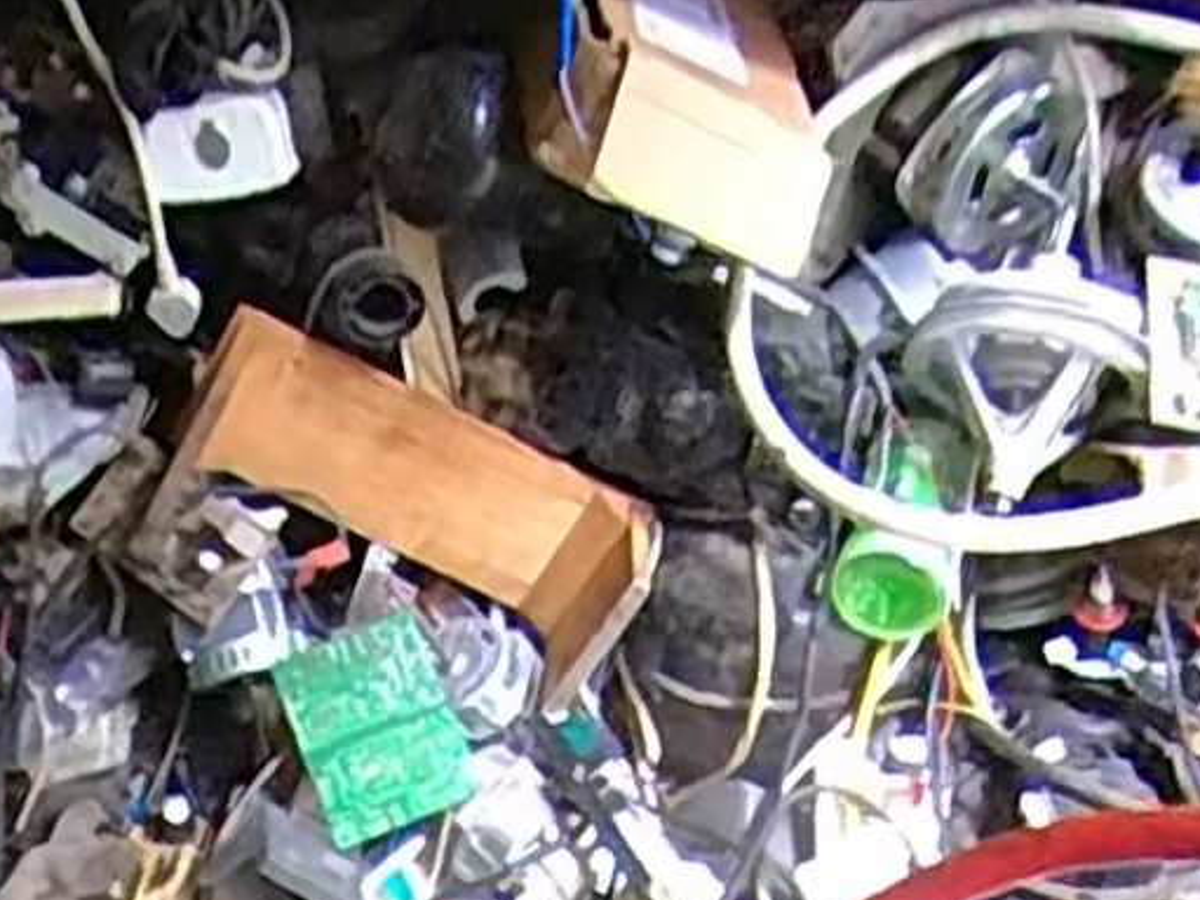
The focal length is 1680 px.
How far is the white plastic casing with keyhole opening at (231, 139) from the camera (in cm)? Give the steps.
Edges: (150, 164), (292, 130)
Actual size ≈ 8.6 cm
Size in pixels = √((292 − 150)² + (164 − 130)²) = 146 px
Depth = focal length × actual size / size in pixels = 1680 × 8.6 / 146 = 99.0 cm
